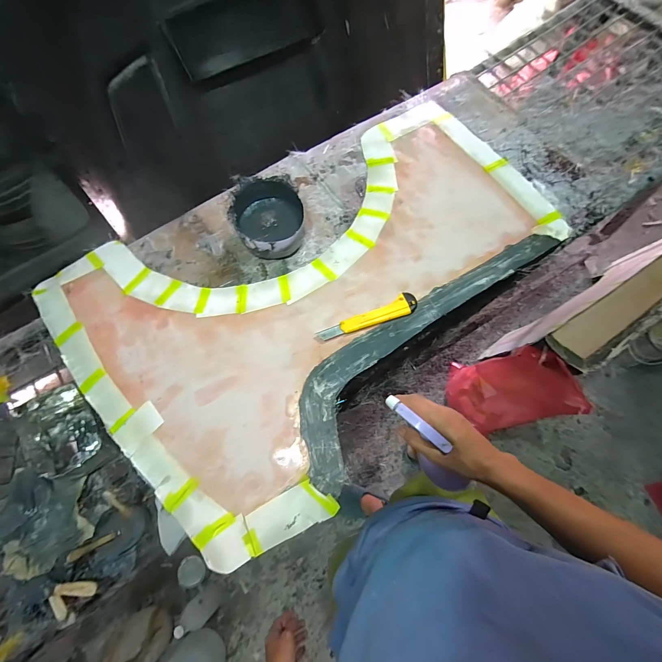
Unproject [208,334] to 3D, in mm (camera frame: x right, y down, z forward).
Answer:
(-217, 6, 567)

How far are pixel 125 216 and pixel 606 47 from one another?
171.2 cm

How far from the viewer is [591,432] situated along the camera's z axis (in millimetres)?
1329

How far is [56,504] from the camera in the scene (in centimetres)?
61.3

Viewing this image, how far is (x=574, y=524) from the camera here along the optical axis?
1.145 ft

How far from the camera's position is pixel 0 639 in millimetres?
564

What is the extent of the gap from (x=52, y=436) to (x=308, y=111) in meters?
1.464

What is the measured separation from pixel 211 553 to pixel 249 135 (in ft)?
4.844

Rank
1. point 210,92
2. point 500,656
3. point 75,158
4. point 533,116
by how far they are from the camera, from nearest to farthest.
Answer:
point 500,656
point 533,116
point 75,158
point 210,92

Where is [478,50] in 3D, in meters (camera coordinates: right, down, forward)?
(0.900, -1.708, 1.961)

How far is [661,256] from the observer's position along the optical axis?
1068 millimetres

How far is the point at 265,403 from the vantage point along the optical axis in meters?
0.527

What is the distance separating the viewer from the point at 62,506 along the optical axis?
0.607 m

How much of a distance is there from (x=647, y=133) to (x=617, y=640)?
1163 mm

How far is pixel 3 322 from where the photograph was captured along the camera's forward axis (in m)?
1.282

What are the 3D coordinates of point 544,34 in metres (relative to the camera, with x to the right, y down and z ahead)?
(0.642, -0.890, 0.965)

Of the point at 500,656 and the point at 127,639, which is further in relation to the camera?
the point at 127,639

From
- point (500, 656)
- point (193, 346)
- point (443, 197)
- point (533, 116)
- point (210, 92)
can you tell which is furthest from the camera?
point (210, 92)

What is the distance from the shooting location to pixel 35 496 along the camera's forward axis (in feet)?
2.024

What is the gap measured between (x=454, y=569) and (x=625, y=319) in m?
1.159

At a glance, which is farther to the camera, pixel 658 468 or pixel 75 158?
pixel 658 468

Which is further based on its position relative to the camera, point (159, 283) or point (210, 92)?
point (210, 92)

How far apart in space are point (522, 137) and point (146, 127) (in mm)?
1269
